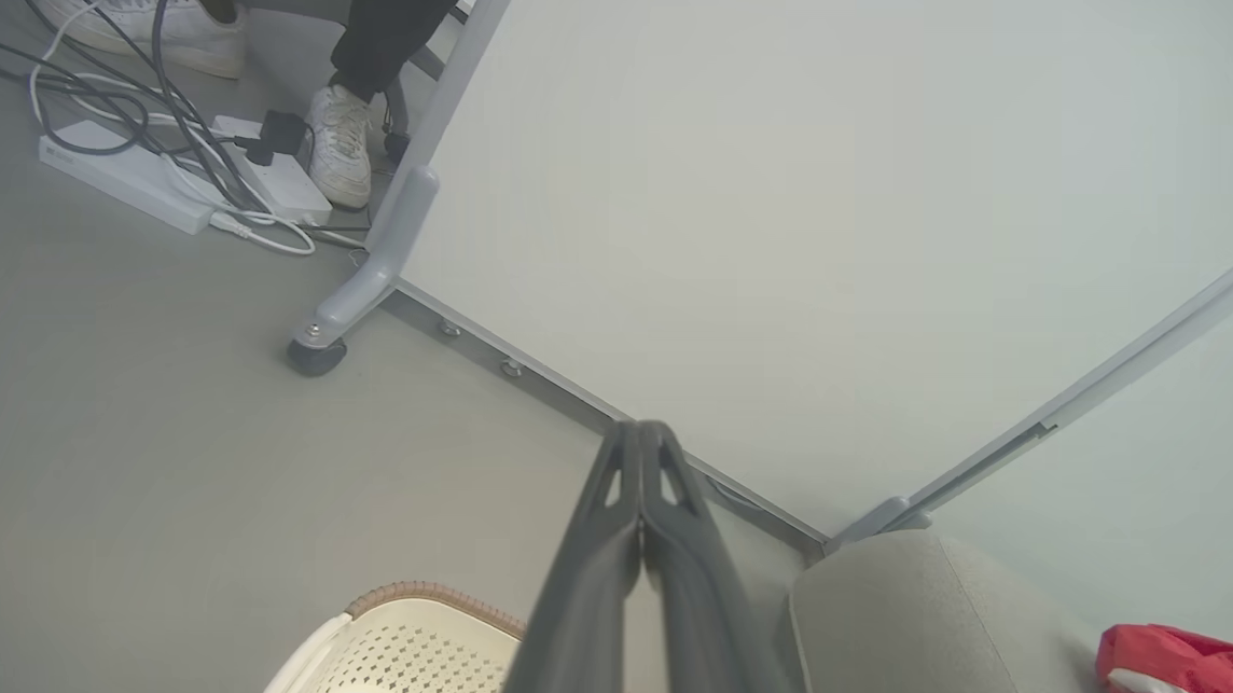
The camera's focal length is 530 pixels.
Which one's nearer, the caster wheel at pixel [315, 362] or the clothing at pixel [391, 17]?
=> The caster wheel.
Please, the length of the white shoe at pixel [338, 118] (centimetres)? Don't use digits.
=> Twenty centimetres.
